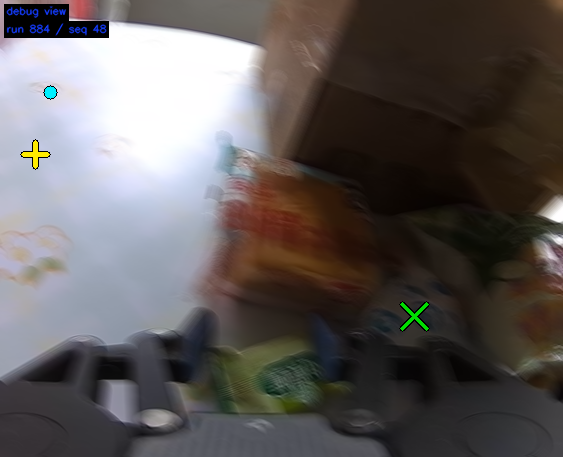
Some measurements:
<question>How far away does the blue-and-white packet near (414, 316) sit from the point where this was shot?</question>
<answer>about 169 millimetres</answer>
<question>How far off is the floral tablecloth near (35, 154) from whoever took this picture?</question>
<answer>about 198 millimetres</answer>
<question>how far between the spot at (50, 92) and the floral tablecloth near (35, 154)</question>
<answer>about 88 millimetres</answer>
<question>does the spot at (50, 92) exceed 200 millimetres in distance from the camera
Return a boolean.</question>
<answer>true</answer>
